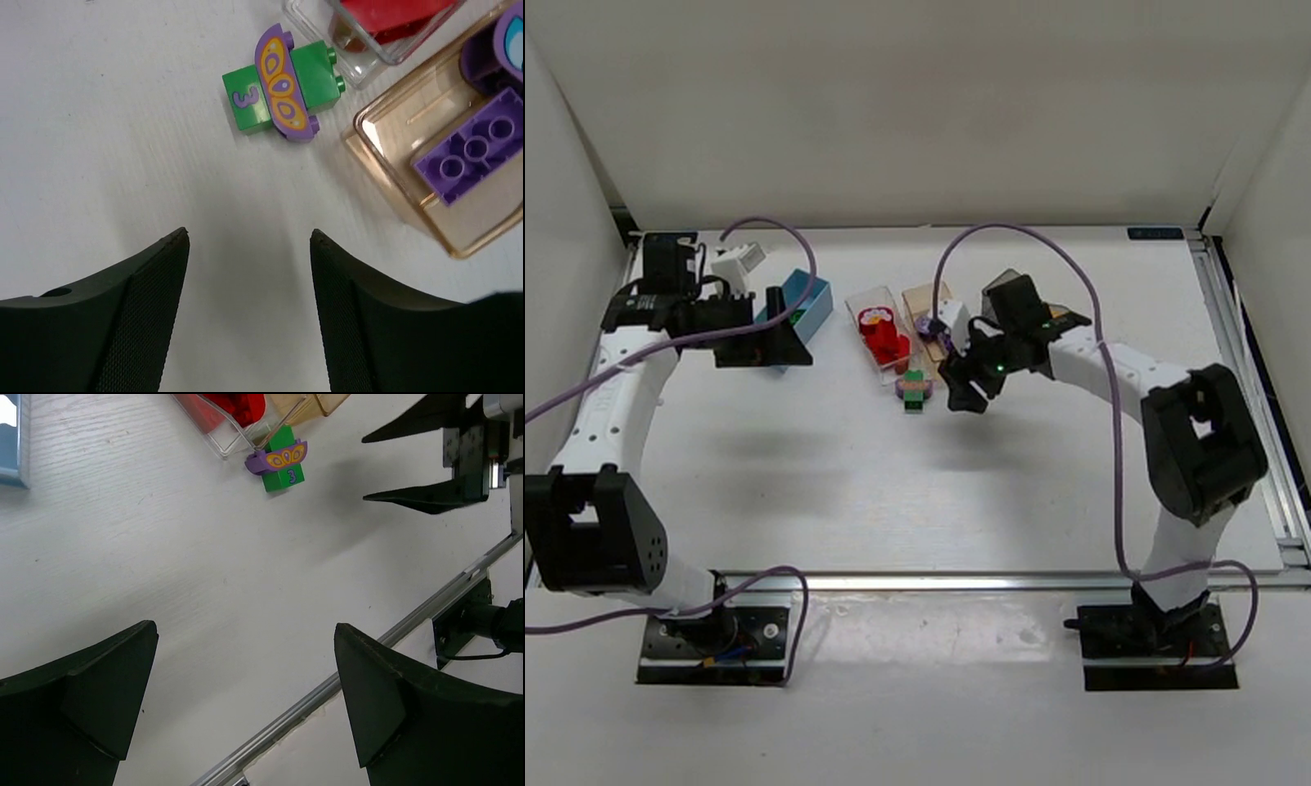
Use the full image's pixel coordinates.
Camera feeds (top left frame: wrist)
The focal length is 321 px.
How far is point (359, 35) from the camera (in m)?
0.139
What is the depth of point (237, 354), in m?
0.223
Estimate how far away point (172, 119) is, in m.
0.210
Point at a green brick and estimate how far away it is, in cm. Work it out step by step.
Pixel: (321, 75)
Endpoints: (299, 83), (333, 72)
Apparent size = √((333 − 299)² + (83 − 72)²) = 36 px
Actual size ≈ 1.9 cm
Depth = focal length × actual size ÷ apparent size = 321 × 1.9 ÷ 36 = 16.9 cm
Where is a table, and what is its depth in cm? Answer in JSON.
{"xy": [122, 122], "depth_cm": 21.3}
